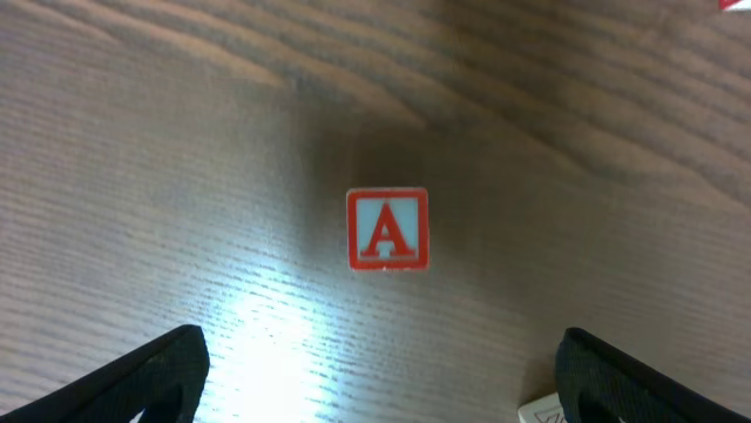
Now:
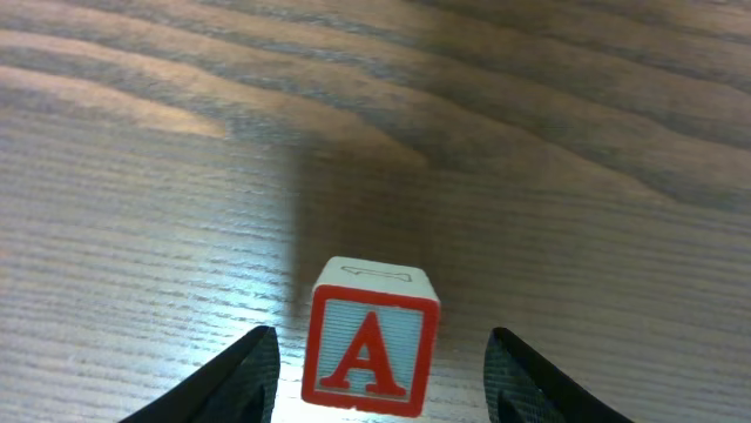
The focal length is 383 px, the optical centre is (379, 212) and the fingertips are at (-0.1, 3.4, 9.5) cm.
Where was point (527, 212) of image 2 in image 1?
[489, 166]
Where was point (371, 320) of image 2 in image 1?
[386, 208]
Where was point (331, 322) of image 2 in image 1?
[361, 213]
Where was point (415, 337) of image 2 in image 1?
[413, 217]
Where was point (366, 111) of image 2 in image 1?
[389, 85]
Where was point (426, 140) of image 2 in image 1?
[427, 110]
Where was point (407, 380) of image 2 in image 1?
[415, 244]
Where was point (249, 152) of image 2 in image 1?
[306, 103]
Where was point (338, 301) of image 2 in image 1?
[364, 199]
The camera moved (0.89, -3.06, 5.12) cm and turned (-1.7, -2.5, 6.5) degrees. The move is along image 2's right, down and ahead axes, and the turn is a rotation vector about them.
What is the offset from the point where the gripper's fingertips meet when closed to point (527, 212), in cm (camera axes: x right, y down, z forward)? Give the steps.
Match in image 1: (489, 166)
Lens distortion: small
With the camera's turn undone = (489, 166) rotated by (1.7, 2.5, -6.5) degrees = (501, 140)
Parallax in y = 140 - 212 = -72 px
Pixels from centre = 140 - 212 = -72 px
Depth = (focal length * move down - pixels from centre * move ahead) / parallax = (383 * (-3.06) - (-72) * 5.12) / (-72) = (-1171.98 - (-368.64)) / (-72) = -803.34 / (-72) = 11.2 cm
Right of the camera = (x - centre x) * depth / focal length = (527 - 379) * 11.2 / 383 = 4.3 cm
Down from the camera = (y - centre y) * depth / focal length = (212 - 212) * 11.2 / 383 = 0.0 cm
From the fingertips = (right, down, depth) - fingertips = (4.3, 0.0, 11.2) - (-0.1, 3.4, 9.5) = (4.4, -3.4, 1.7) cm
Is that point where the fingertips would close? no
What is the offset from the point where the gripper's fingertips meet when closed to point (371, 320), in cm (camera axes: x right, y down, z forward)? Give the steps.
Match in image 1: (386, 208)
Lens distortion: small
With the camera's turn undone = (386, 208) rotated by (1.7, 2.5, -6.5) degrees = (402, 195)
Parallax in y = 195 - 320 = -125 px
Pixels from centre = 195 - 212 = -17 px
Depth = (focal length * move down - pixels from centre * move ahead) / parallax = (383 * (-3.06) - (-17) * 5.12) / (-125) = (-1171.98 - (-87.04)) / (-125) = -1084.94 / (-125) = 8.7 cm
Right of the camera = (x - centre x) * depth / focal length = (371 - 379) * 8.7 / 383 = -0.2 cm
Down from the camera = (y - centre y) * depth / focal length = (320 - 212) * 8.7 / 383 = 2.5 cm
From the fingertips = (right, down, depth) - fingertips = (-0.2, 2.5, 8.7) - (-0.1, 3.4, 9.5) = (-0.1, -0.9, -0.8) cm
Is that point where the fingertips would close? maybe
